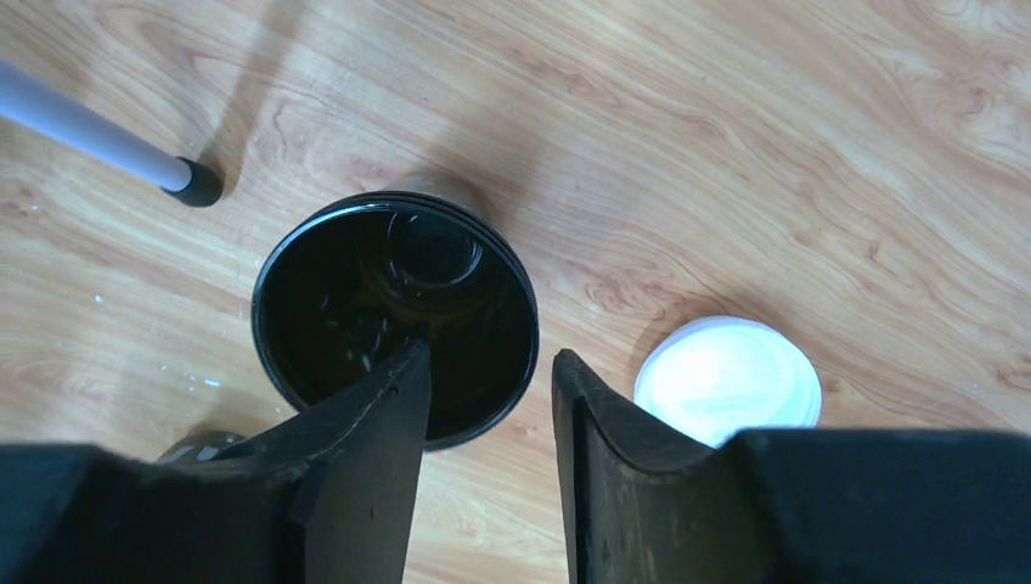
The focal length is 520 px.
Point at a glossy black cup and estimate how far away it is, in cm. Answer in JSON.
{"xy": [395, 270], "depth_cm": 23.4}
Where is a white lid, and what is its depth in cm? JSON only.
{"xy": [728, 380], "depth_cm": 28.1}
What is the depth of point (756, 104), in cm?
23.5
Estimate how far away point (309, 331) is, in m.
0.185
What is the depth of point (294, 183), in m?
0.247
